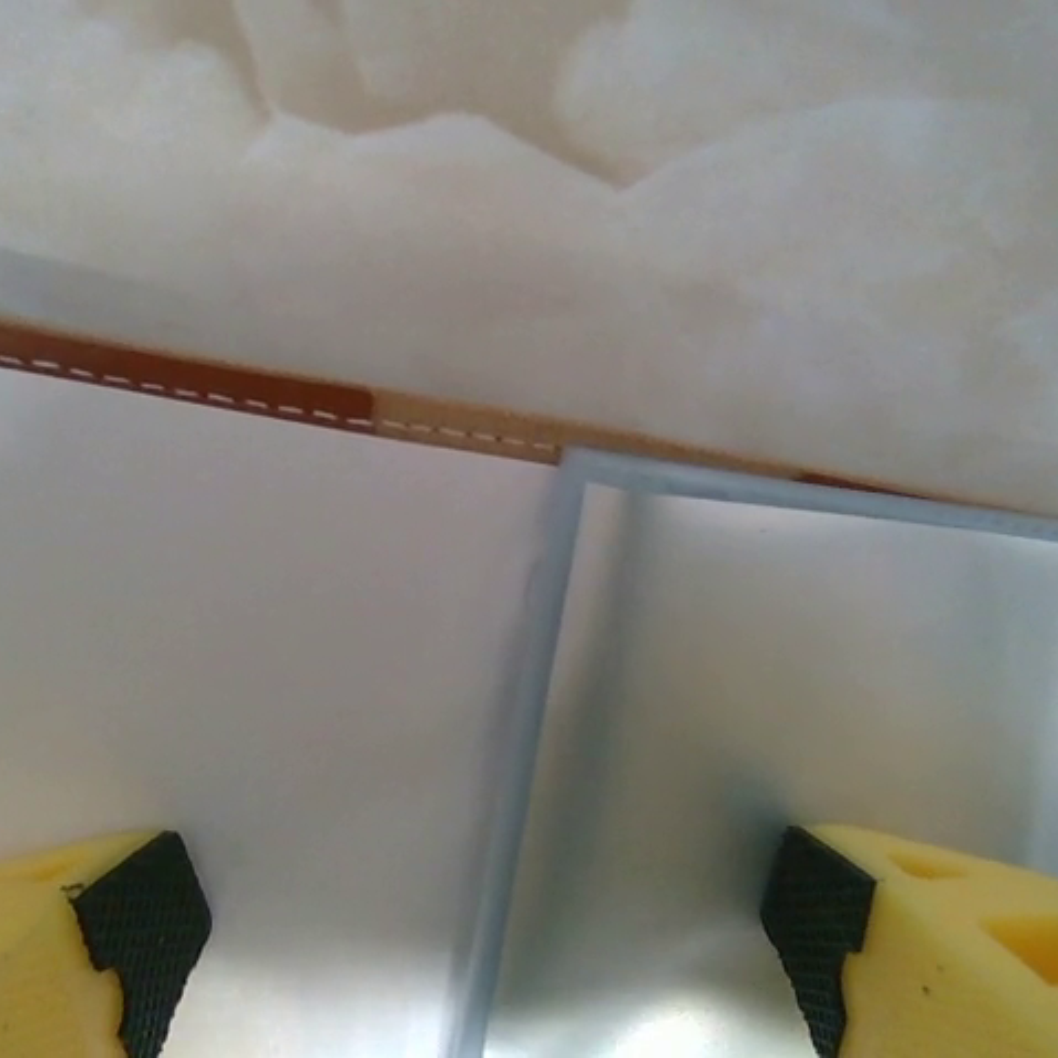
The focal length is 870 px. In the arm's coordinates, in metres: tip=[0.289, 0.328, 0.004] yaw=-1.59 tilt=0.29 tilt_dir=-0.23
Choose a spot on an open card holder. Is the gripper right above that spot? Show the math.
Open card holder: at (104, 597)
Spot straight below the gripper: (481, 854)
Offset right in the image ~ -0.039 m
Offset up in the image ~ 0.029 m
Image right, in the arm's axes = (cos(yaw), sin(yaw)) = (cos(-1.59), sin(-1.59)) = (-0.019, -1.000)
Image up, in the arm's axes = (-sin(yaw), cos(yaw)) = (1.000, -0.019)
Move = offset right * image right + offset up * image up = -0.039 * (-0.019, -1.000) + 0.029 * (1.000, -0.019) = (0.030, 0.038) m
New position = tip + move = (0.289, 0.328) + (0.030, 0.038) = (0.319, 0.366) m
Length of the move = sqrt(0.030**2 + 0.038**2) = 0.048 m
Lined up (within 0.02 m)? 0.048 >= 0.02, so no
